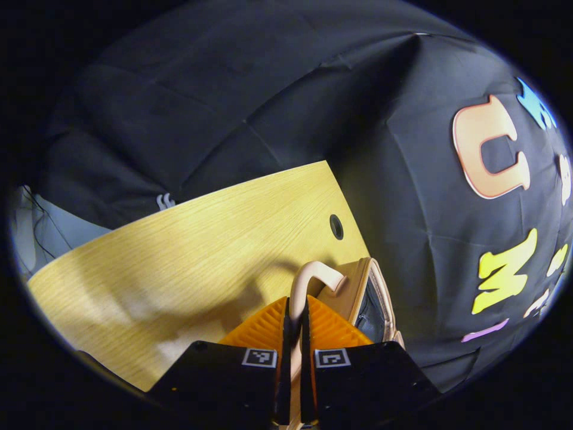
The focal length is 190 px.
1. From the camera's point of view, which is nearer: point (363, 142) or point (339, 292)?
A: point (339, 292)
B: point (363, 142)
A
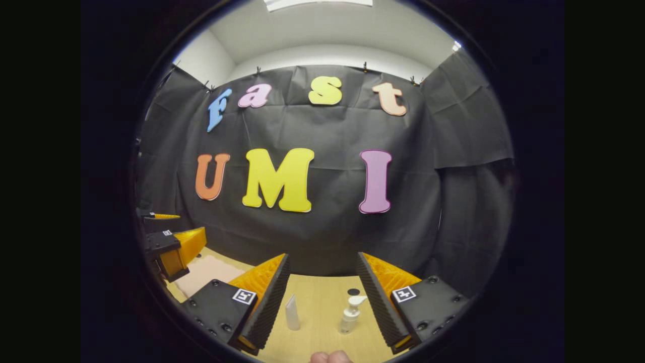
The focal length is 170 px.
2. From the camera's point of view, which is nearer: point (277, 207) or point (329, 305)?
A: point (329, 305)
B: point (277, 207)
A
